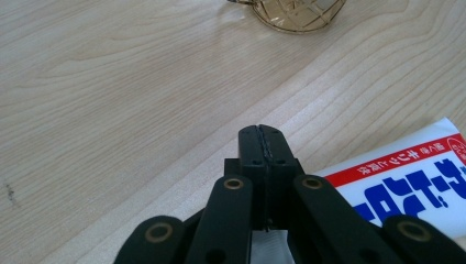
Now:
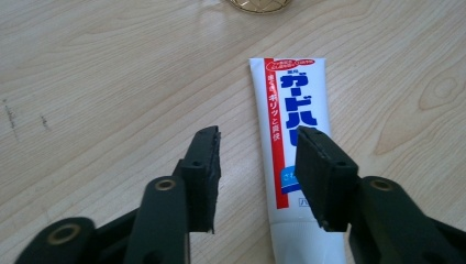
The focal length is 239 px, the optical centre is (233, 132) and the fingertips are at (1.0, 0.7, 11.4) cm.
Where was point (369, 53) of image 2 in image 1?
[443, 86]
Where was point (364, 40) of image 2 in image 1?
[433, 68]
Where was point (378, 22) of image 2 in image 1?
[448, 44]
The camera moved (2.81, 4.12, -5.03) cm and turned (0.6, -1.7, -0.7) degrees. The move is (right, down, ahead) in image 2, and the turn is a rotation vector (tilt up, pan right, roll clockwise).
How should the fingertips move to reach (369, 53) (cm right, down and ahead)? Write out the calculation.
Match in image 1: (443, 86)
Lens distortion: small
Without the rotation = (443, 86) rotated by (-0.6, 1.7, 0.7) degrees = (456, 90)
Shift in x = 456 - 369 = 87 px
Pixels from centre = 456 - 233 = 223 px
Depth = (focal length * move right - pixels from centre * move ahead) / shift = (239 * 2.81 - 223 * (-5.03)) / 87 = (671.59 - (-1121.69)) / 87 = 1793.28 / 87 = 20.6 cm
Right of the camera ~ 11.9 cm
Down from the camera ~ -6.9 cm
Offset = (right, down, depth) - fingertips = (11.9, -6.9, 20.6) - (1.0, 0.7, 11.4) = (10.9, -7.6, 9.2) cm
If I closed now, would that point be between the fingertips? no
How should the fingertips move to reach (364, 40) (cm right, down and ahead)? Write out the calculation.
Match in image 1: (433, 68)
Lens distortion: small
Without the rotation = (433, 68) rotated by (-0.6, 1.7, 0.7) degrees = (446, 72)
Shift in x = 446 - 364 = 82 px
Pixels from centre = 446 - 233 = 213 px
Depth = (focal length * move right - pixels from centre * move ahead) / shift = (239 * 2.81 - 213 * (-5.03)) / 82 = (671.59 - (-1071.39)) / 82 = 1742.98 / 82 = 21.3 cm
Right of the camera = (x - centre x) * depth / focal length = (364 - 233) * 21.3 / 239 = 11.7 cm
Down from the camera = (y - centre y) * depth / focal length = (40 - 132) * 21.3 / 239 = -8.2 cm
Offset = (right, down, depth) - fingertips = (11.7, -8.2, 21.3) - (1.0, 0.7, 11.4) = (10.7, -8.9, 9.9) cm
If I closed now, would that point be between the fingertips? no
